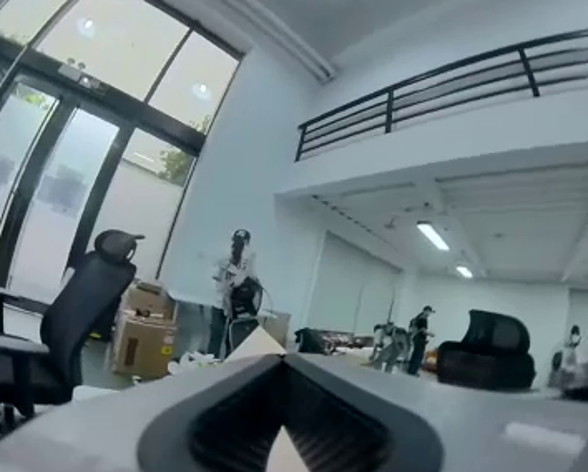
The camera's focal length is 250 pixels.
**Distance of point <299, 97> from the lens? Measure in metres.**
3.772 metres

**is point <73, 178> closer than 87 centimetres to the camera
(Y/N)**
N

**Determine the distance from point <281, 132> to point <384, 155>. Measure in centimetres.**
179.7 centimetres

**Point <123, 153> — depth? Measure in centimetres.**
243.9 centimetres

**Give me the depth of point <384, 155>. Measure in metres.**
2.331 metres

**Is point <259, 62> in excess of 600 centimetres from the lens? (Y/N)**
N

